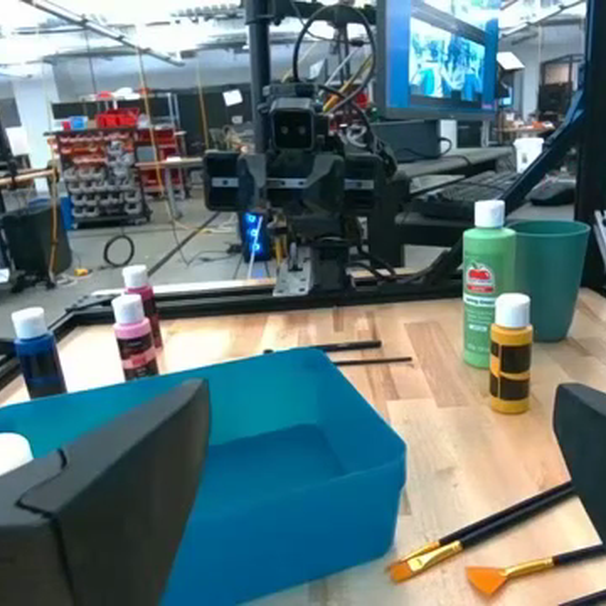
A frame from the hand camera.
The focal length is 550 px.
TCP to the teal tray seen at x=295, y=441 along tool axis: 274 mm
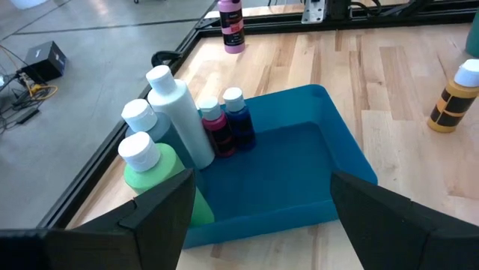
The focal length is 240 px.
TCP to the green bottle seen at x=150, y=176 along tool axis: 85 mm
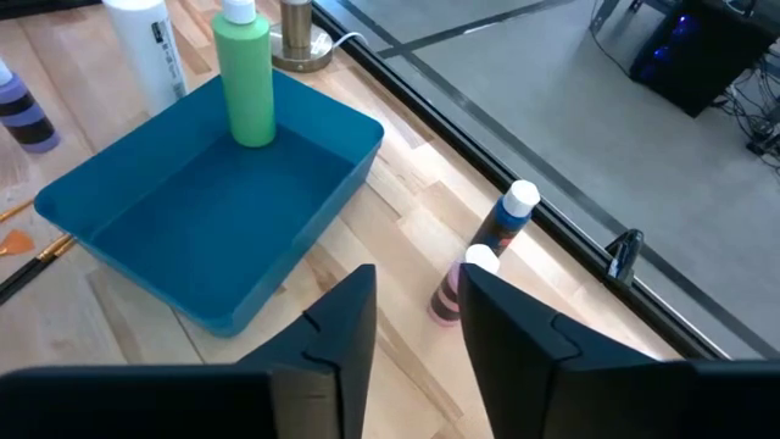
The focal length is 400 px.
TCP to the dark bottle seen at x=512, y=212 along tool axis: 240 mm
